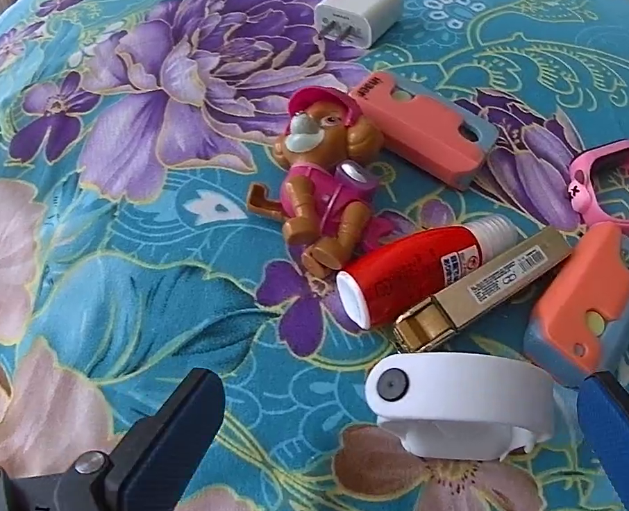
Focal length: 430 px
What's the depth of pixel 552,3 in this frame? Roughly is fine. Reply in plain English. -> Measured from the camera, pixel 552,3 is 26 centimetres away.
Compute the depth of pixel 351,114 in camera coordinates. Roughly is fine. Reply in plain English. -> In camera coordinates, pixel 351,114 has a depth of 16 centimetres.
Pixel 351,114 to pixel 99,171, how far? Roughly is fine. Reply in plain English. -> Straight-line distance, pixel 351,114 to pixel 99,171: 13 centimetres.
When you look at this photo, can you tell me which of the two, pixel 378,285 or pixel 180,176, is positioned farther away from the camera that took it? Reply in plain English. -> In terms of distance to the camera, between pixel 378,285 and pixel 180,176 the larger belongs to pixel 180,176.
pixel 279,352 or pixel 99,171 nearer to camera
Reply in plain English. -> Of pixel 99,171 and pixel 279,352, the one nearer the lens is pixel 279,352.
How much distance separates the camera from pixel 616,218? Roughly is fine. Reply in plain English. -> The depth of pixel 616,218 is 16 centimetres.
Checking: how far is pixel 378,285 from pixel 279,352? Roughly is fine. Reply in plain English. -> Straight-line distance, pixel 378,285 to pixel 279,352: 4 centimetres.
